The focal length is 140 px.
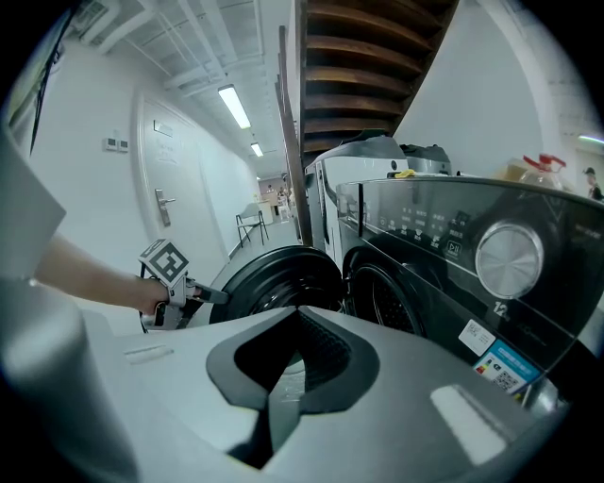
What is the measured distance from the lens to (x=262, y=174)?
4.047 meters

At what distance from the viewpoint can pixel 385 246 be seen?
241 millimetres

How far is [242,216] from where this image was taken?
8.569ft

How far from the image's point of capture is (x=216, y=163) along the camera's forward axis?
2112 millimetres

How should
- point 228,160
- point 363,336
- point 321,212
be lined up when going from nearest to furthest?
point 363,336, point 321,212, point 228,160

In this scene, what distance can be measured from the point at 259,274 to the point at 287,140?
171.2 centimetres

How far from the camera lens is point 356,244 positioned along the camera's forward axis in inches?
14.63

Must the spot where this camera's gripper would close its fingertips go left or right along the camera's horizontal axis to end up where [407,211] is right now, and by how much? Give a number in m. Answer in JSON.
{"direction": "right", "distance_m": 0.160}

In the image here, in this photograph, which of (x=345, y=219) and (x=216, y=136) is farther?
(x=216, y=136)

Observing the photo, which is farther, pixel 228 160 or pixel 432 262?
pixel 228 160

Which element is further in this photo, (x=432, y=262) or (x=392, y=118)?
(x=392, y=118)

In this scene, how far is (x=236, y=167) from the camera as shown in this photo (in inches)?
119.53

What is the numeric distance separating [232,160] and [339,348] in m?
3.657

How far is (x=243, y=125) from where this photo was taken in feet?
6.780

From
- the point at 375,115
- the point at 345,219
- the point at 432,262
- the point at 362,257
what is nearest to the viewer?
the point at 432,262

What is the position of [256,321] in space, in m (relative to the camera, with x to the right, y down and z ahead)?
(-0.028, 0.052, 0.081)

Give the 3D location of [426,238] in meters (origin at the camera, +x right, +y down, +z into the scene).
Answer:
(0.162, -0.002, 0.150)

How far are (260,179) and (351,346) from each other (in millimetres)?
4621

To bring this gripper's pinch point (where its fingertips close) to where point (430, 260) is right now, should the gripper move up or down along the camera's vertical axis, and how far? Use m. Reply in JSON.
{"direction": "up", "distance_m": 0.026}

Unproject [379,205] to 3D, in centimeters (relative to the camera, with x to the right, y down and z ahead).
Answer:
(14.5, -6.3, 23.9)

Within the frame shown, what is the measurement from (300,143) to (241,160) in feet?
8.946

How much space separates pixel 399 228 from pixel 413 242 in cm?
3.4

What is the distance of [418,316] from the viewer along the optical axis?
17.5 centimetres

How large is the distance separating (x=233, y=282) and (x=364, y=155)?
2.407ft

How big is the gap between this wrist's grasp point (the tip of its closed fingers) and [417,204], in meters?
0.196

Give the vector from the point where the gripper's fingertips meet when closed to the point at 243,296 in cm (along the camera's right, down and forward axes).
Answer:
(-12.1, 7.4, 18.7)

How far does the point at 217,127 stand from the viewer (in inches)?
81.88
